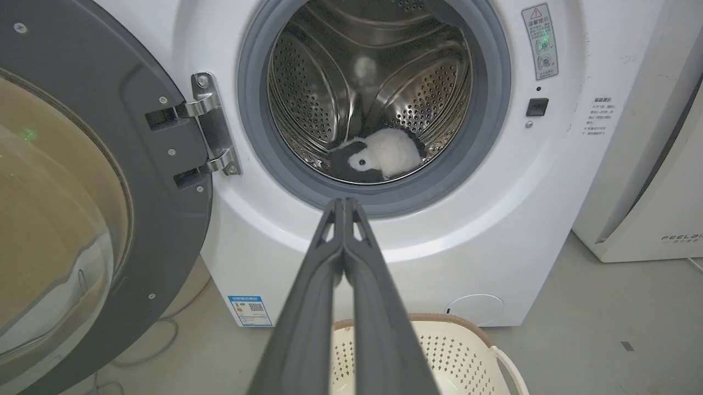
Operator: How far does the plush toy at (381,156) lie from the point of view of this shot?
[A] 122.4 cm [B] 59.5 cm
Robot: B
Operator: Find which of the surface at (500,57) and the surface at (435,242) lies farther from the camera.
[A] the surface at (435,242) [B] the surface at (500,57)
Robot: A
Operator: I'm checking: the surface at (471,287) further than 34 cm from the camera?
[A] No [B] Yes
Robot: B
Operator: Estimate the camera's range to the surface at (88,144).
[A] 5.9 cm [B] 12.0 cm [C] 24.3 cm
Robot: C
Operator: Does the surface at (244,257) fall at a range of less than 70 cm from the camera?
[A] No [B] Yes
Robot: B
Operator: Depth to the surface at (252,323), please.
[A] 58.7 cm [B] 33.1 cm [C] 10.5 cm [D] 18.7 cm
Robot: A
